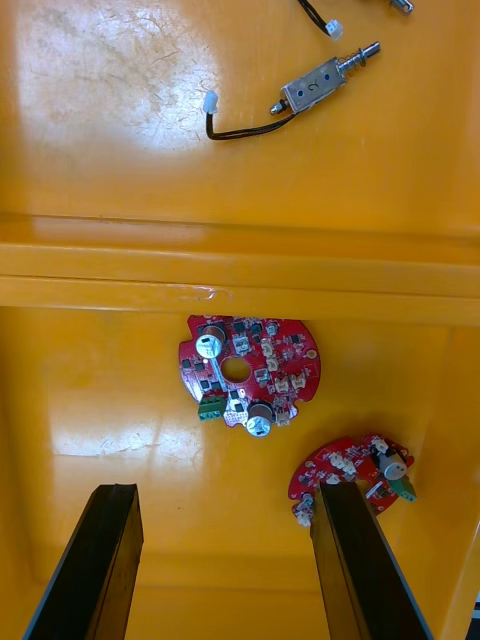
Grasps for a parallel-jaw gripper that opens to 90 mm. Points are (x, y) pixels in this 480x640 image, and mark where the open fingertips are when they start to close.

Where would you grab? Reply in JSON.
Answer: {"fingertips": [[307, 49], [337, 117]]}

